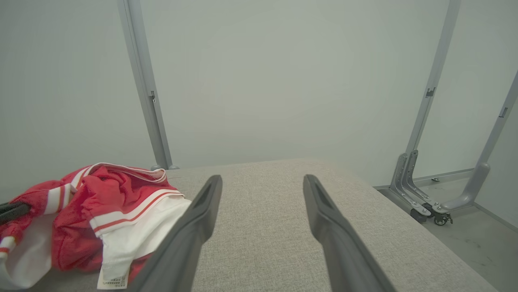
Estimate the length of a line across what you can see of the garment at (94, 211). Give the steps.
True span ≈ 11.2 cm
Opposite edges: (94, 164), (96, 269)
Span in the image = √((96 − 94)² + (269 − 164)²) = 105 px
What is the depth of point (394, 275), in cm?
21.1
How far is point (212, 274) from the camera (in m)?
0.204
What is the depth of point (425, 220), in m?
0.771
